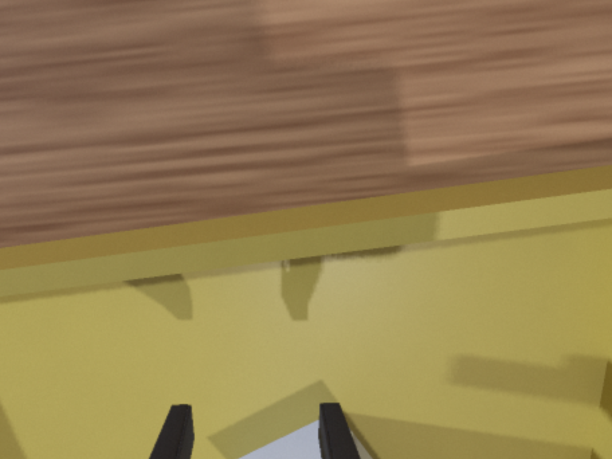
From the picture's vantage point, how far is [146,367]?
0.136m

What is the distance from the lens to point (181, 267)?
0.105 m

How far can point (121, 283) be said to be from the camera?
0.409 feet

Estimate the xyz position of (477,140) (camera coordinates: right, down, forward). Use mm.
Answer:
(49, -26, 123)

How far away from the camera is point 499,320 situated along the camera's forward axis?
0.140 m

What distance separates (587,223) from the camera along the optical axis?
0.131 metres

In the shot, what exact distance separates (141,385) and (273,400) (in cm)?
4.8

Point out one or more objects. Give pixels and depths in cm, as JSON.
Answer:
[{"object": "tray", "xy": [414, 345], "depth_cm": 14.1}]

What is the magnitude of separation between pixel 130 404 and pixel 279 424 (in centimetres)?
5.5

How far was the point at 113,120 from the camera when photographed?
0.112 meters

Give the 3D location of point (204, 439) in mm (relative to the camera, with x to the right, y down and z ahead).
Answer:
(-39, 80, 148)

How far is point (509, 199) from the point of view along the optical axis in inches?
4.30

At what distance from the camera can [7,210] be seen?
11.7 centimetres
